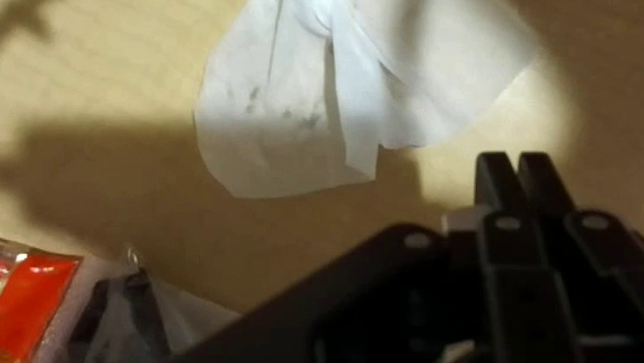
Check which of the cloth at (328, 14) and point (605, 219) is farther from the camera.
cloth at (328, 14)
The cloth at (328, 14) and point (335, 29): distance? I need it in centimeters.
0.7
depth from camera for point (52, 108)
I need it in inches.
11.1
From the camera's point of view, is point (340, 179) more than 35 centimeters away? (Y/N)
N
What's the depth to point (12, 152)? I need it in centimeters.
28.6
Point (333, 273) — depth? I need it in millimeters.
113
